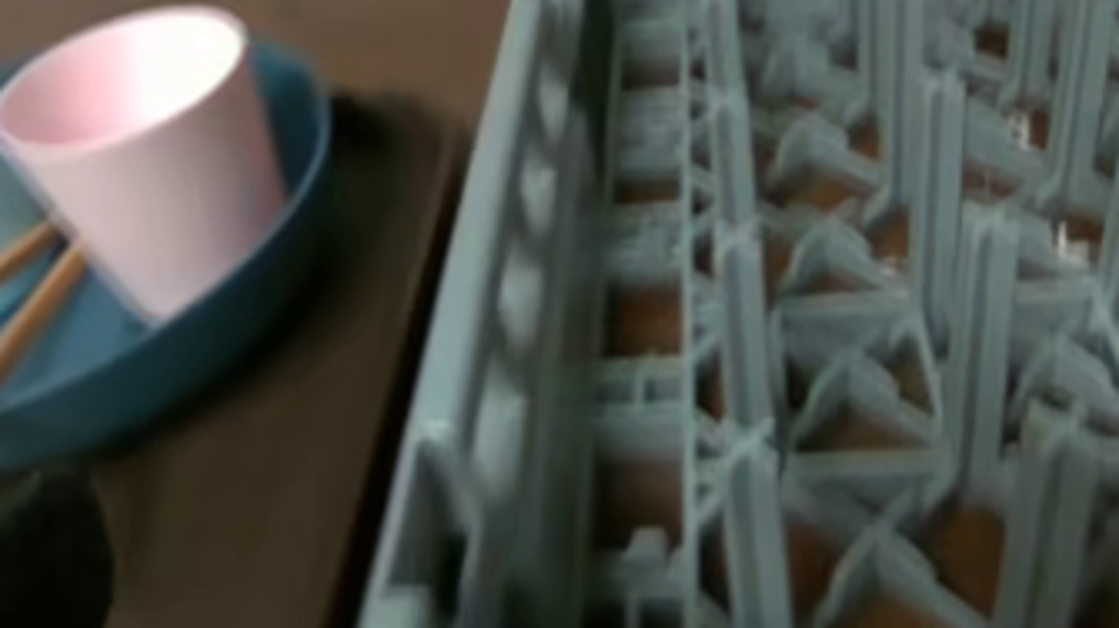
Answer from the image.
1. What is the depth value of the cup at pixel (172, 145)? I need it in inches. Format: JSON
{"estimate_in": 12.0}
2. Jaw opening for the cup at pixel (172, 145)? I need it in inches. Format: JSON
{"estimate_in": 2.7}
